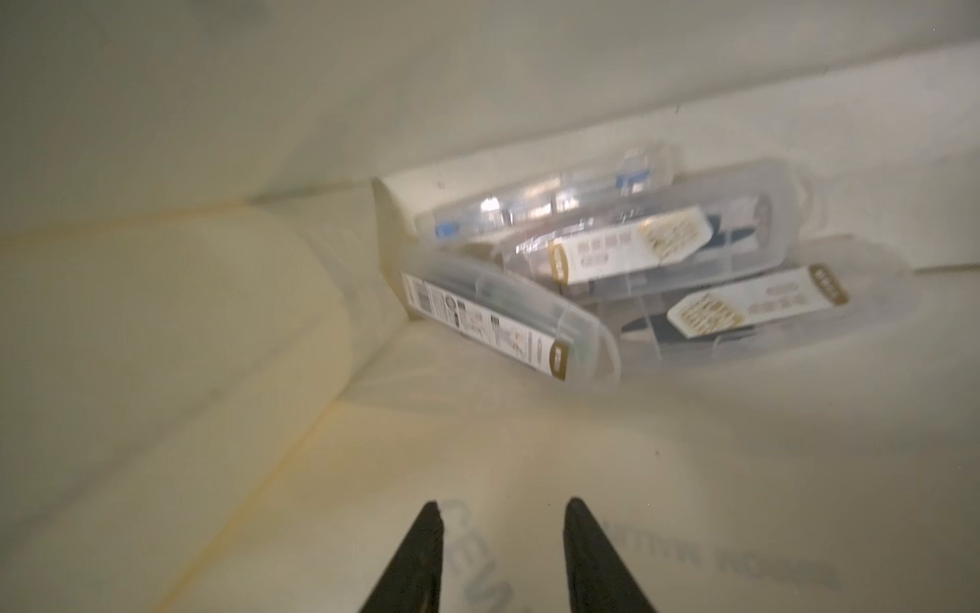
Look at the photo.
The move that takes the tool tip to the blurred compass set cases at pixel column 582, row 276, in its own frame, is 44 mm right, 27 mm up and 103 mm forward.
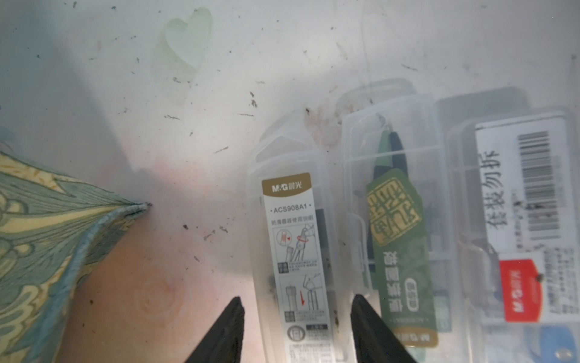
The move that takes the tool tip to the green-labelled case at pixel column 398, row 235, in its own frame, is 45 mm right, 32 mm up and 7 mm forward.
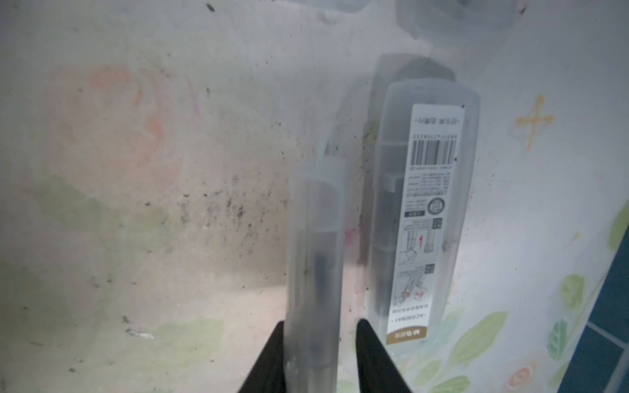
The move that takes the tool tip to the labelled case at pixel column 425, row 210, in its own frame, is 48 mm right, 41 mm up and 25 mm forward.
